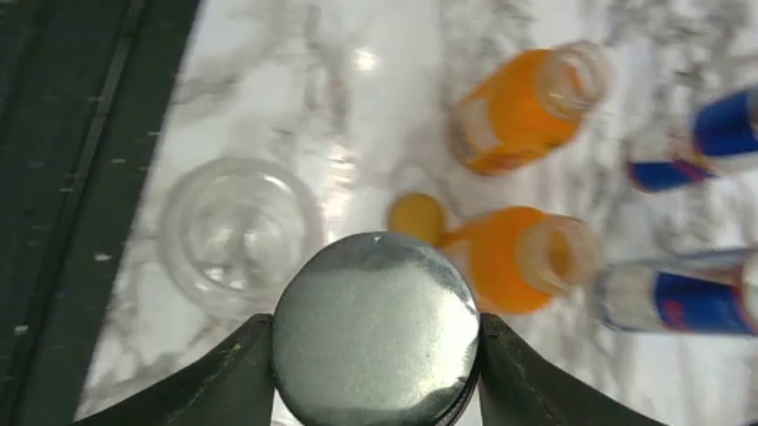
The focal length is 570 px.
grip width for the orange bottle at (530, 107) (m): 0.057
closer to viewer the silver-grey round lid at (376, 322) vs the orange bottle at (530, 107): silver-grey round lid
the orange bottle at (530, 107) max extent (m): 0.115
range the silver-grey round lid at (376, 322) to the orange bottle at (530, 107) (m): 0.223
